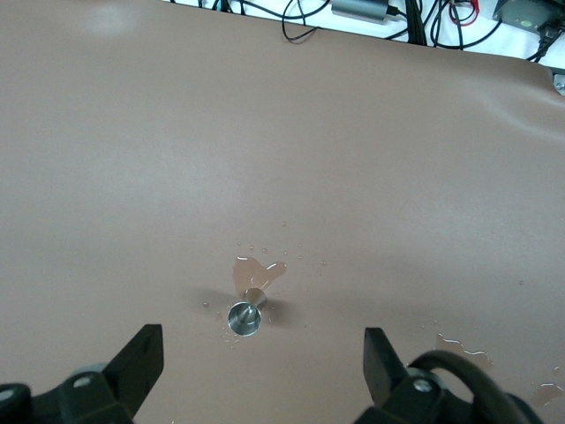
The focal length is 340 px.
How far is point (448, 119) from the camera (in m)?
0.59
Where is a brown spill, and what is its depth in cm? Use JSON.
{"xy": [479, 358], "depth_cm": 58.9}
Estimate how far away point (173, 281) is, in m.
0.60
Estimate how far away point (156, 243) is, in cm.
60.2
